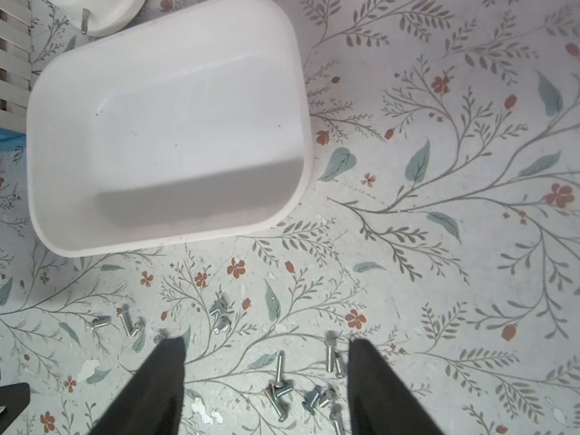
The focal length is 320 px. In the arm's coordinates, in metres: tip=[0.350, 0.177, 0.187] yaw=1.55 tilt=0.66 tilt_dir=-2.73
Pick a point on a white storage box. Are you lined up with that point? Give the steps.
White storage box: pixel (165, 117)
Spot straight below the gripper: (332, 271)
Gap right in the picture ~ -0.158 m
Gap up in the picture ~ 0.131 m
Picture right, in the arm's axes = (cos(yaw), sin(yaw)) = (cos(1.55), sin(1.55)) = (0.021, 1.000)
Picture up, in the arm's axes = (-sin(yaw), cos(yaw)) = (-1.000, 0.021)
Move = gap right * picture right + gap up * picture up = -0.158 * (0.021, 1.000) + 0.131 * (-1.000, 0.021) = (-0.134, -0.155) m
New position = tip + move = (0.350, 0.177) + (-0.134, -0.155) = (0.216, 0.022) m
Length of the move = sqrt((-0.134)**2 + (-0.155)**2) = 0.205 m
Lined up (within 0.02 m)? 0.205 >= 0.02, so no
